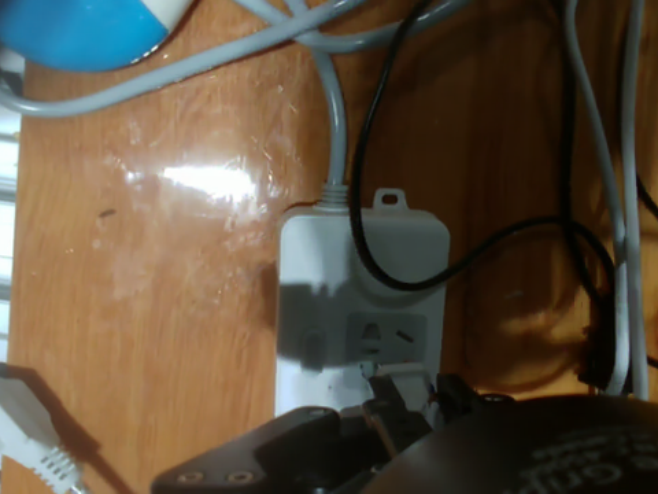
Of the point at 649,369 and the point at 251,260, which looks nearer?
the point at 251,260

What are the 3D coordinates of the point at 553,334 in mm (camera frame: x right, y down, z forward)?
(106, 41, 298)

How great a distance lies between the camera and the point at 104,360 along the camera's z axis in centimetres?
28.4

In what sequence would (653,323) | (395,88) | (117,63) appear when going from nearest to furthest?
(117,63) < (395,88) < (653,323)

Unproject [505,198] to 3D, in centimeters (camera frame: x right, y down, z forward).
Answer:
(8.0, -2.2, 28.5)

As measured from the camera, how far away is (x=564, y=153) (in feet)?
0.923

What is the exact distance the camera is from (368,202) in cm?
28.0

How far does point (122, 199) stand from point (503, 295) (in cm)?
17.9

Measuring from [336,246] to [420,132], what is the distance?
6.7 centimetres

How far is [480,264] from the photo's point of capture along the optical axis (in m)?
0.289

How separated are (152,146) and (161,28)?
0.051 m

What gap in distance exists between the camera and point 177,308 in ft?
0.925

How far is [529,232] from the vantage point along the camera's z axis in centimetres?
28.8

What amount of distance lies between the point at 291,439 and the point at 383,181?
0.568 feet

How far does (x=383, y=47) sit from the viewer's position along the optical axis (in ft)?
0.882

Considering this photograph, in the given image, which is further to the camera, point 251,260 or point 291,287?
point 251,260

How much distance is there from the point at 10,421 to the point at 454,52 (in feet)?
0.801

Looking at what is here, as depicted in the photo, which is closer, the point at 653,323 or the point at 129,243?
the point at 129,243

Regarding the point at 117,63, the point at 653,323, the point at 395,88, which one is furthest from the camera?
the point at 653,323

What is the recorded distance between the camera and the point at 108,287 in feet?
0.911

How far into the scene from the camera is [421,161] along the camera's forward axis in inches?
10.97

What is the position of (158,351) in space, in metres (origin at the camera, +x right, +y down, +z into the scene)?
(-0.079, 0.049, 0.285)

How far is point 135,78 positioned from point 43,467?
0.169 meters
